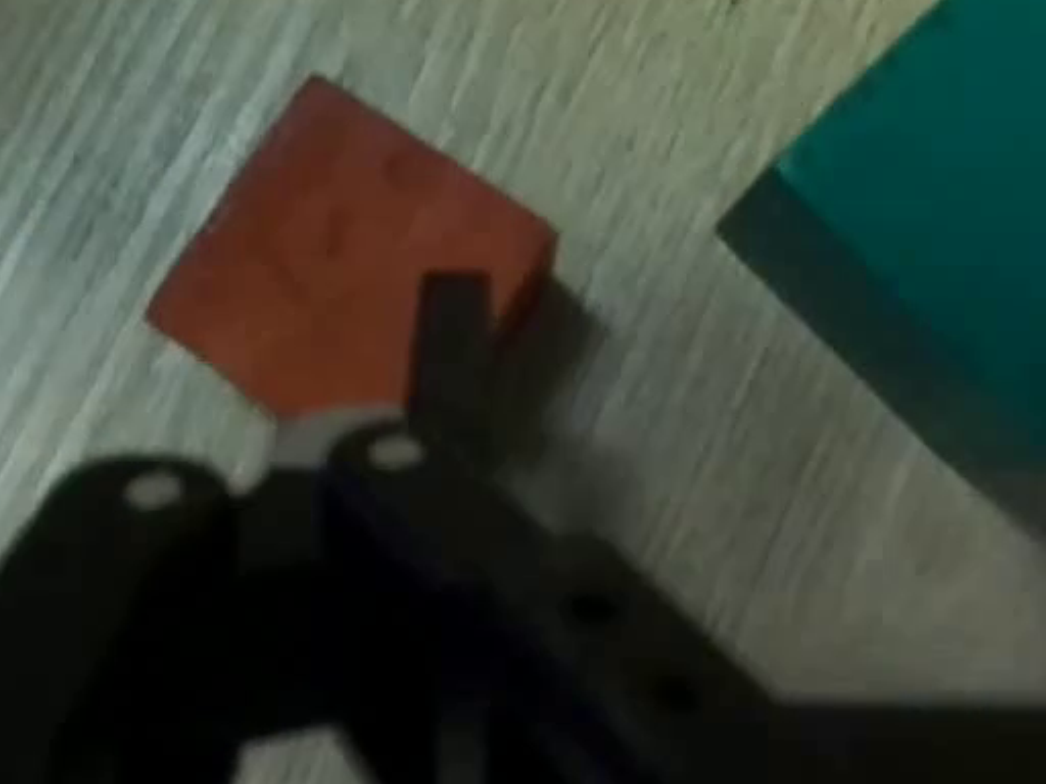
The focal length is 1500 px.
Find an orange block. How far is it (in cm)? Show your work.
Location: (313, 235)
Opposite edges: (264, 413), (444, 155)
Size in the image = sqrt((444 - 264)^2 + (413 - 155)^2) = 315 px
Physical size ≈ 3.9 cm
Depth = focal length * physical size / size in the image = 1500 * 3.9 / 315 = 18.6 cm
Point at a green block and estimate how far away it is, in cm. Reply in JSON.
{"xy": [1036, 176], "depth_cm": 17.9}
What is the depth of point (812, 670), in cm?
21.7
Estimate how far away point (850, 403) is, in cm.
22.4
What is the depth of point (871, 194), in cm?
17.9
